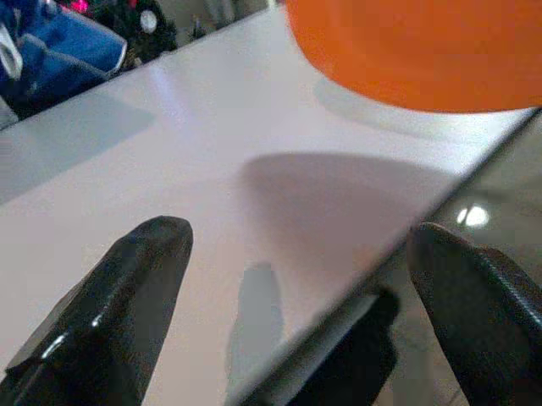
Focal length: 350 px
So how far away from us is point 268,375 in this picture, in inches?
~4.9 in

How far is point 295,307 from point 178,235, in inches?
~2.6 in

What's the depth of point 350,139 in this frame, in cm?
~22.1 cm

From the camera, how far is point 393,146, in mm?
~203 mm

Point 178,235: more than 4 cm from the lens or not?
yes

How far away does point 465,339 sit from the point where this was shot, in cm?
~7.5 cm

